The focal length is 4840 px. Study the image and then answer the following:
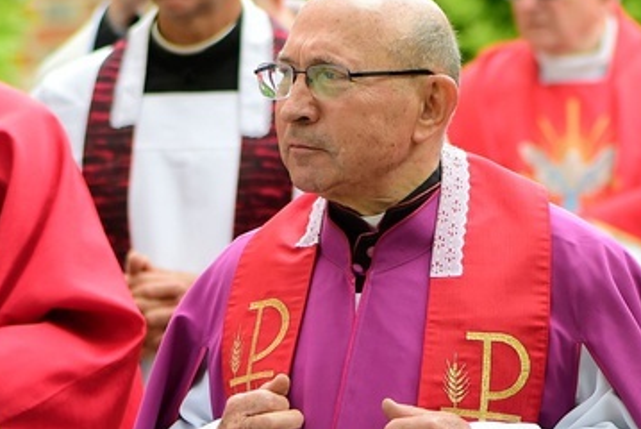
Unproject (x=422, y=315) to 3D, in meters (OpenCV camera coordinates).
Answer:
(0.17, 0.17, 7.93)

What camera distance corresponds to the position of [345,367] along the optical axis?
789 centimetres

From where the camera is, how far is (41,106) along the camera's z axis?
10131 millimetres

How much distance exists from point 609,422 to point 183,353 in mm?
961

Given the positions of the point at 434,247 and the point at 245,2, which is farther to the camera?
the point at 245,2

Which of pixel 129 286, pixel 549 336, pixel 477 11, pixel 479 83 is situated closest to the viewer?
pixel 549 336

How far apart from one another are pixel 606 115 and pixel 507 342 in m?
7.16

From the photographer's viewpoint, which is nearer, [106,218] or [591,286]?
[591,286]

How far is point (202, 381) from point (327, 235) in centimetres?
44

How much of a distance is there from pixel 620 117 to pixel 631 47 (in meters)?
0.30

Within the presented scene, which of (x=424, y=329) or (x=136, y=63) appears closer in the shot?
(x=424, y=329)

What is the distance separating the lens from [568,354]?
7.88 meters

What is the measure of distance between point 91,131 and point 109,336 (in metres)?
1.92

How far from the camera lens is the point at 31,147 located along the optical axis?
9.87 m

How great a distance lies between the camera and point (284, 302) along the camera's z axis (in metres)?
8.12

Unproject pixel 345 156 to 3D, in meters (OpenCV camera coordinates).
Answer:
(0.04, -0.09, 7.78)

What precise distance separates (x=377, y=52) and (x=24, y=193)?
7.01 feet

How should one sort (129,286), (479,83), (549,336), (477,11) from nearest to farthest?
(549,336), (129,286), (479,83), (477,11)

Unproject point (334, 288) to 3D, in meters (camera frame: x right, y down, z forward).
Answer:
(0.02, 0.12, 8.07)

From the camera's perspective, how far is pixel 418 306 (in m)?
7.94

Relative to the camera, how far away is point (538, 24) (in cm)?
1485

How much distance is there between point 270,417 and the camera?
25.3 feet

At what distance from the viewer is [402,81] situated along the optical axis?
7.80 metres
